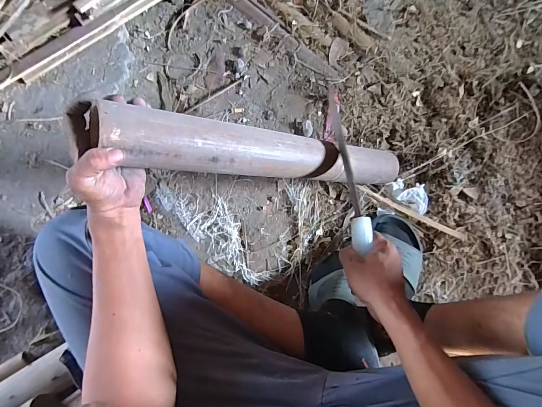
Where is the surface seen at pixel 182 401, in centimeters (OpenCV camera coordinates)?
(-11.0, 24.3, 39.5)

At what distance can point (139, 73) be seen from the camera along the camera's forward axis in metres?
0.741

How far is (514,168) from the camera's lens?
0.761m

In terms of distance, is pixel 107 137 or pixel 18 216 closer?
pixel 107 137

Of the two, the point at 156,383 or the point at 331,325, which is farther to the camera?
the point at 331,325

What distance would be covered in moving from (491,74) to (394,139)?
0.287 metres

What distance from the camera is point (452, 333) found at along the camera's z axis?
1.596 feet

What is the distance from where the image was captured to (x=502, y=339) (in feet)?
1.423

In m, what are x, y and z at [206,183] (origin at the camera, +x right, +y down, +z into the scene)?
(-0.145, -0.044, 0.704)

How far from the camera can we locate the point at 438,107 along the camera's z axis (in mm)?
802

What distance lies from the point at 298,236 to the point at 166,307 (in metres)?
0.358

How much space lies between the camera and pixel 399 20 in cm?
83.2

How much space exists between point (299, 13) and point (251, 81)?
0.225 metres

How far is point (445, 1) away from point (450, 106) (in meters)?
0.299

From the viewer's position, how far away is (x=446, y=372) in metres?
0.361

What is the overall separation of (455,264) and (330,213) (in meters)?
0.286

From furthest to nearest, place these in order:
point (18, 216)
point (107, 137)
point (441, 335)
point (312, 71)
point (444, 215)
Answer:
point (312, 71)
point (444, 215)
point (18, 216)
point (441, 335)
point (107, 137)

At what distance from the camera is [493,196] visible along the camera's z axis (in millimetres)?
742

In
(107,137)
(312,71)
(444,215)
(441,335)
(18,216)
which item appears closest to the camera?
(107,137)

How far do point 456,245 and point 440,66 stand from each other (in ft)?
1.446

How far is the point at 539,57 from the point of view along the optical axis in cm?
85.7

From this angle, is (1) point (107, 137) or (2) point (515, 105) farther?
(2) point (515, 105)

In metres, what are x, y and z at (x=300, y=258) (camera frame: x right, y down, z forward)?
(0.062, 0.118, 0.694)
